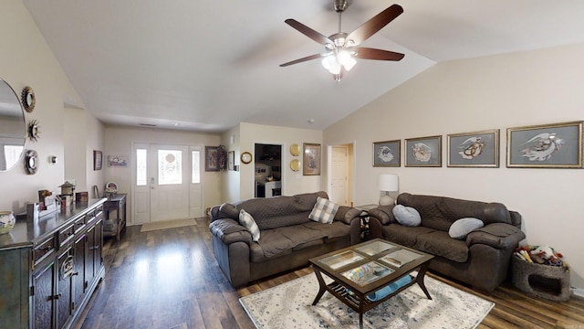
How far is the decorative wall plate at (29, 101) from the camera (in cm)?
202.1
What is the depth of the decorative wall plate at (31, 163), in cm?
210.0
